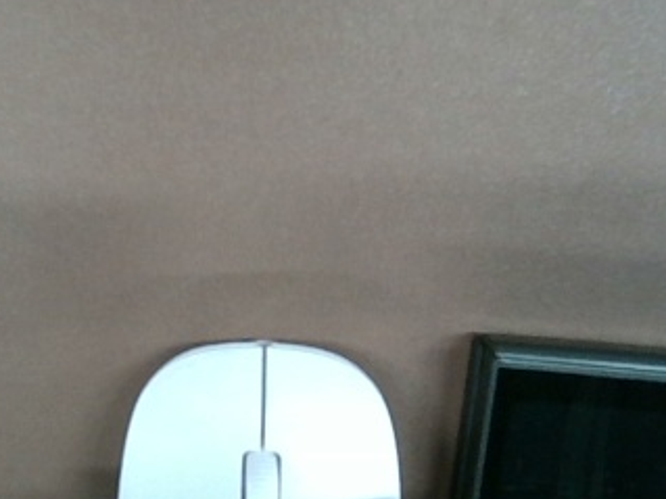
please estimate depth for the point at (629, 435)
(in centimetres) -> 16.5 centimetres
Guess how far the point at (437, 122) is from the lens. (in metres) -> 0.168 metres
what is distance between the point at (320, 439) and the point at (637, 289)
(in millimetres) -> 75 millimetres
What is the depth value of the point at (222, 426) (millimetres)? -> 154 millimetres
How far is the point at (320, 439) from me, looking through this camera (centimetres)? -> 15.5 centimetres
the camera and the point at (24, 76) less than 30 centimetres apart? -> Yes
